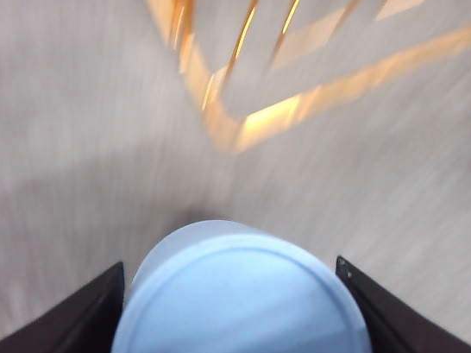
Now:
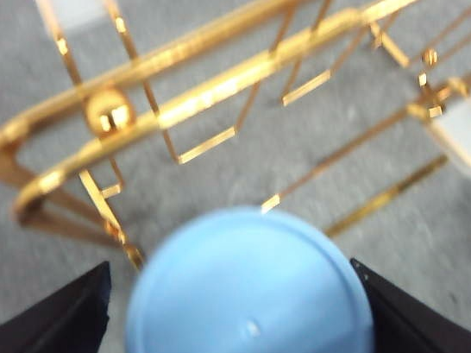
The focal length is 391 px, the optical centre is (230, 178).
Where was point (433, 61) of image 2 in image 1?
out of view
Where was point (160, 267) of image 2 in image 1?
moved
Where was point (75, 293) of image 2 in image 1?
on the gripper
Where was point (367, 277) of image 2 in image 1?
on the gripper
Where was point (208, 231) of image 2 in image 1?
moved
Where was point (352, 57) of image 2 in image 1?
out of view
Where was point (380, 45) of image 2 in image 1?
out of view
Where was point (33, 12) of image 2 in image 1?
out of view
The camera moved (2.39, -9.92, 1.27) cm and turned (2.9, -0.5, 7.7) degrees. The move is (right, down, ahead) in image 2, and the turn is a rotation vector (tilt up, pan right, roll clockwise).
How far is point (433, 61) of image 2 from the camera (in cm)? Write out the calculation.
Same point in image 1: out of view, so can't triangulate
Depth ≈ 29.0 cm
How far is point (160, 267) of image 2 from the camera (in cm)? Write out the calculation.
Same point in image 1: it moved, so can't triangulate
Depth ≈ 9.2 cm
